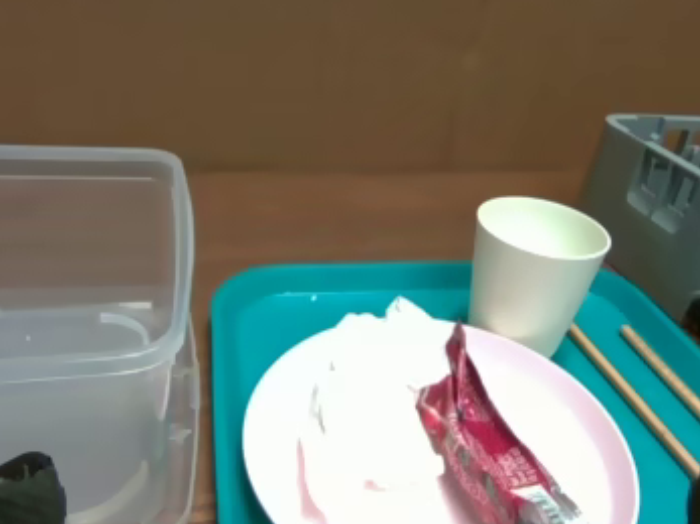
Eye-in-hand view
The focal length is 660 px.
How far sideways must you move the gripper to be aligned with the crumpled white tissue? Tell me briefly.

0.009 m left, more or less.

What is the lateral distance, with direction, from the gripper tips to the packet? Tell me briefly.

Just about 0.052 m right.

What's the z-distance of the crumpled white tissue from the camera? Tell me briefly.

It's 0.335 m away.

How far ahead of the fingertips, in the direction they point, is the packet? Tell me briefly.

About 0.168 m.

